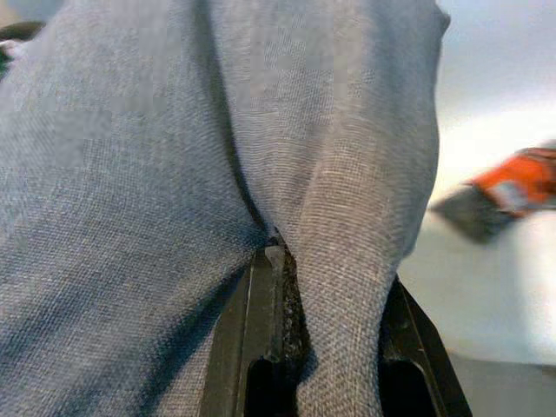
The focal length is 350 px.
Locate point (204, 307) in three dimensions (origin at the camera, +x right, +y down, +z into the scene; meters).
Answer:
(-0.018, 0.026, 0.088)

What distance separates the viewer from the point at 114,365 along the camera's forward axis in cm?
7.7

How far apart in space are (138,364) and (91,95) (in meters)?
0.08

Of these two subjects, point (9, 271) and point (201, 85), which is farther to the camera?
point (201, 85)

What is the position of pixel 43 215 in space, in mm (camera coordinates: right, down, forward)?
(-59, 3, 89)

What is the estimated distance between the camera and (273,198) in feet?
0.32

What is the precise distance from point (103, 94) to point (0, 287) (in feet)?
0.20

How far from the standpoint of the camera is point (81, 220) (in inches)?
3.49

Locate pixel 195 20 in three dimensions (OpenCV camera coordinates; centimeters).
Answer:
(-2.9, -6.5, 12.4)

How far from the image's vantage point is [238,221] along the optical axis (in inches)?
4.04

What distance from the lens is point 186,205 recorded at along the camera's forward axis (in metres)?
0.10

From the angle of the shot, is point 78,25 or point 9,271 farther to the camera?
point 78,25

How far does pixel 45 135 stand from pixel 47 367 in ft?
0.21

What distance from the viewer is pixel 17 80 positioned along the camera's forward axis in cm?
11.6

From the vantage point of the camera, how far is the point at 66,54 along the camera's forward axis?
116mm

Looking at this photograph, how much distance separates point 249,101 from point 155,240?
0.169 ft

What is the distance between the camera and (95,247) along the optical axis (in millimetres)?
87

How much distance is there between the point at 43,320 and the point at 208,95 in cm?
7.7

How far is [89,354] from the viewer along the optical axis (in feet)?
0.26

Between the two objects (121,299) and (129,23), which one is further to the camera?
(129,23)
